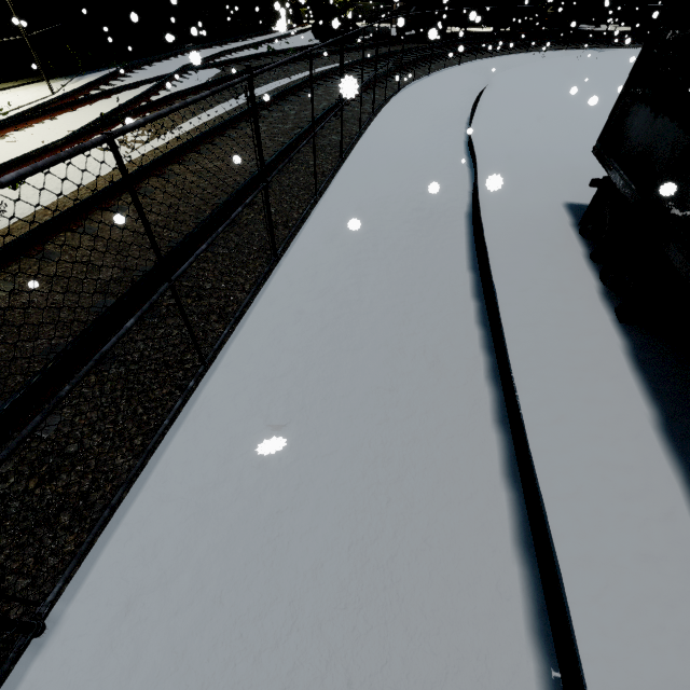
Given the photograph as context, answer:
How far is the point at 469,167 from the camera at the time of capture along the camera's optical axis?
8.42 meters

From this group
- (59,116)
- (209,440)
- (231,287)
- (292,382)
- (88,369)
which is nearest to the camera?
(88,369)

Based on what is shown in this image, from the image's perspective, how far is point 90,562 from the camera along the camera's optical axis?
92.3 inches

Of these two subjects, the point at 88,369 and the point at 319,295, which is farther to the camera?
the point at 319,295

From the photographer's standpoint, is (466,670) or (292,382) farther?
(292,382)

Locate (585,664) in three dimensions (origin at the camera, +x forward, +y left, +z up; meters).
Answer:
(1.93, -1.35, -1.79)

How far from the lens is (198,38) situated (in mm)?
20906

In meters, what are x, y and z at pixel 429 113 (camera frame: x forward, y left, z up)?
(10.87, -2.67, 7.28)

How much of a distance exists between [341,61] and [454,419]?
6.83 meters

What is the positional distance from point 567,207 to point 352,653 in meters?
6.94

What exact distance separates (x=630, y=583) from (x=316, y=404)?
8.33 feet

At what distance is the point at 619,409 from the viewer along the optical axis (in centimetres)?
311

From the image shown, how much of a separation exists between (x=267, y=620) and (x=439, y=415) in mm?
2270

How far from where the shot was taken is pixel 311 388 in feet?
11.1

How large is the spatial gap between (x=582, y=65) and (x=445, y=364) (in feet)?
73.6

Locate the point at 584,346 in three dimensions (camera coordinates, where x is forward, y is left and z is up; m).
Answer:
(3.64, -2.53, -0.02)

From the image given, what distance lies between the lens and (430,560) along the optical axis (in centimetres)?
268

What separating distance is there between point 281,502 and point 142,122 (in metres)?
2.79

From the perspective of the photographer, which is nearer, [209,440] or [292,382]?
[209,440]

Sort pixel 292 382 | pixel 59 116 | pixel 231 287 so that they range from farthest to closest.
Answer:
1. pixel 59 116
2. pixel 231 287
3. pixel 292 382

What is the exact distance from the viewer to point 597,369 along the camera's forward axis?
3.42 m

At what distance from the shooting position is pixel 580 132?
30.2ft

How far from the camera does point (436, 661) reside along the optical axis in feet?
7.49
